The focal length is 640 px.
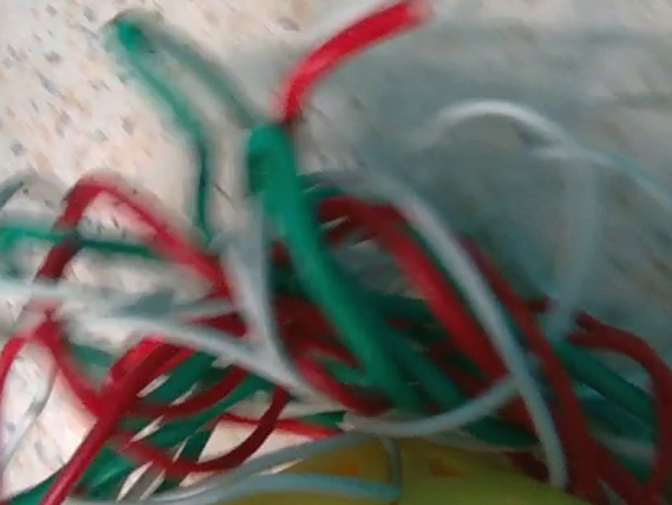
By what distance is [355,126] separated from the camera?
0.105m

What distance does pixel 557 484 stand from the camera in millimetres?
78

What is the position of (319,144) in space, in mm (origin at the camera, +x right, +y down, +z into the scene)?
(-3, -18, 107)

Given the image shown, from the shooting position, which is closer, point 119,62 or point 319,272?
point 319,272

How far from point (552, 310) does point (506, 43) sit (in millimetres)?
40

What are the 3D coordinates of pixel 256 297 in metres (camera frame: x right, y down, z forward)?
(-0.010, 0.006, 0.082)

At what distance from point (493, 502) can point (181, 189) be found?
78 millimetres

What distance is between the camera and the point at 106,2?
0.417 feet

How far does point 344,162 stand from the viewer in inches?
4.16

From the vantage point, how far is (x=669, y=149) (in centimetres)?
8.4

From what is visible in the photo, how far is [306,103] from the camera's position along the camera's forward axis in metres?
0.108

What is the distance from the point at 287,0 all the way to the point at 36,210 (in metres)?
0.069

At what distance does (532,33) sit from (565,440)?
0.058m

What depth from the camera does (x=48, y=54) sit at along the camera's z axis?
0.134 metres

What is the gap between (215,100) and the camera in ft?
0.382

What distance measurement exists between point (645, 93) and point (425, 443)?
57 mm

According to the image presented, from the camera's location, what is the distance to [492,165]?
95 millimetres

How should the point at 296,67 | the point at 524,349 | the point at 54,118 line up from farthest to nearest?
the point at 54,118
the point at 296,67
the point at 524,349

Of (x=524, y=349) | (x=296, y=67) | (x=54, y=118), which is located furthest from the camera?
(x=54, y=118)

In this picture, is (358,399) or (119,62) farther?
(119,62)

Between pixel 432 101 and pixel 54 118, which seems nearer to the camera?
pixel 432 101

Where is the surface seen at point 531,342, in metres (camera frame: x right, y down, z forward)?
(0.025, 0.012, 0.080)

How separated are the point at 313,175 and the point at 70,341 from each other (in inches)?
1.64
